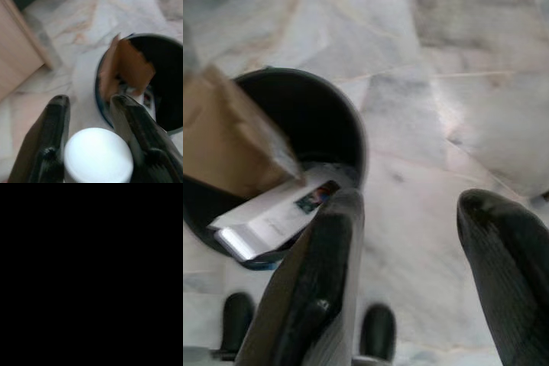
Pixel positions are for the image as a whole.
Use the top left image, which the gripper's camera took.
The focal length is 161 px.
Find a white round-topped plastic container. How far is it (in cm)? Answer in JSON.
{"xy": [98, 155], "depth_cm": 6.1}
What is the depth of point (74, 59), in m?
0.80
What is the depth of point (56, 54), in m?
0.81
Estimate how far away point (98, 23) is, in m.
0.83
